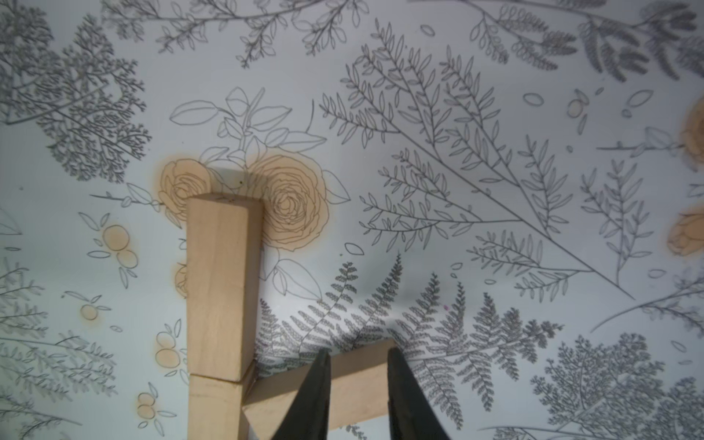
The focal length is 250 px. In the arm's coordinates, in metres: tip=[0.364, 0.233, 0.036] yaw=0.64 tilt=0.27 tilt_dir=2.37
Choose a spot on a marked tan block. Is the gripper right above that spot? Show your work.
Marked tan block: pixel (223, 228)
Where the gripper would land: (359, 324)
Offset right in the image ≈ -0.053 m
Offset up in the image ≈ 0.047 m
Image right, in the arm's axes = (cos(yaw), sin(yaw)) = (cos(0.64), sin(0.64)) = (0.802, 0.597)
Image up, in the arm's axes = (-sin(yaw), cos(yaw)) = (-0.597, 0.802)
Move = offset right · image right + offset up · image up = -0.053 · (0.802, 0.597) + 0.047 · (-0.597, 0.802) = (-0.071, 0.006) m
Target = tip + move = (0.364, 0.233) + (-0.071, 0.006) = (0.293, 0.239) m
Length of the move = √((-0.071)² + 0.006²) = 0.071 m
Lined up (within 0.02 m)? 0.071 ≥ 0.02, so no
